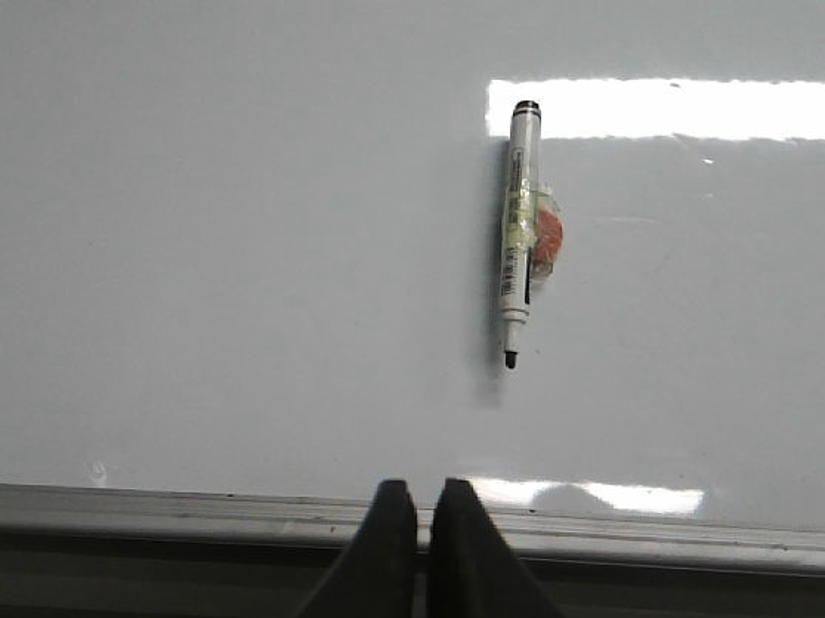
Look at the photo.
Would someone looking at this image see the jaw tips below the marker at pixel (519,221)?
Yes.
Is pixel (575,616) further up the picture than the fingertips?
No.
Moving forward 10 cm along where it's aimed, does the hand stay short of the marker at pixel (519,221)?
Yes.
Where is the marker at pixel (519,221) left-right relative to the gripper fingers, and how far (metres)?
Right by 0.048 m.
